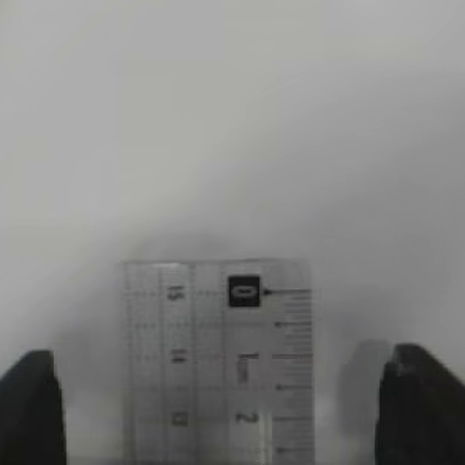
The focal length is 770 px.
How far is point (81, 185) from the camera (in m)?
0.130
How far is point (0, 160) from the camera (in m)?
0.131
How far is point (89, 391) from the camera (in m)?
0.134
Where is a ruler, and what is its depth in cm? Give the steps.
Position in the image: (219, 332)
Edge pixels: (131, 441), (313, 437)
Apparent size = √((313 − 131)² + (441 − 437)²) = 182 px
Physical size ≈ 3.0 cm
Distance from the camera = focal length × physical size / apparent size = 770 × 3.0 / 182 = 12.7 cm
